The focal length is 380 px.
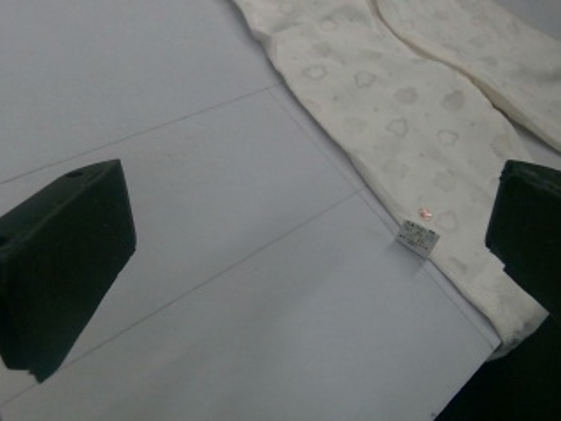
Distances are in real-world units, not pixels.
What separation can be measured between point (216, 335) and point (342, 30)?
0.248m

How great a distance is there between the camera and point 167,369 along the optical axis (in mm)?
154

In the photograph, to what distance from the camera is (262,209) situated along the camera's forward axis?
202mm

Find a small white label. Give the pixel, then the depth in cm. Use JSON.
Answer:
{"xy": [419, 237], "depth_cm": 19.8}

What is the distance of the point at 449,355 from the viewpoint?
0.182m

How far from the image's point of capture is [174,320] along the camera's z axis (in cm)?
16.4

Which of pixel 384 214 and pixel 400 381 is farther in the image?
pixel 384 214

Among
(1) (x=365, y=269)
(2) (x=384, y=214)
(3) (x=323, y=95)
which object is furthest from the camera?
(3) (x=323, y=95)

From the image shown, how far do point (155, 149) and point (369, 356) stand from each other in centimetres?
15.2

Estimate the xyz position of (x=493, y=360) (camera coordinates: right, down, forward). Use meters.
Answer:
(0.107, 0.076, 0.189)

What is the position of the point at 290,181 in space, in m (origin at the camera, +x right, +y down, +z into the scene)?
(0.005, -0.016, 0.215)

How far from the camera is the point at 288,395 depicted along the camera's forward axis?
15.8cm

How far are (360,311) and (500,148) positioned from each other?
0.159m

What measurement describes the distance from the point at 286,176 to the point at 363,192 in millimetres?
46

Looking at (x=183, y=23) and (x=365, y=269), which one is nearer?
(x=365, y=269)

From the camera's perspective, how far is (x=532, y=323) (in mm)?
198

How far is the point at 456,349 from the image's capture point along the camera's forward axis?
0.184 meters

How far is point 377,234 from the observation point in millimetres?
210
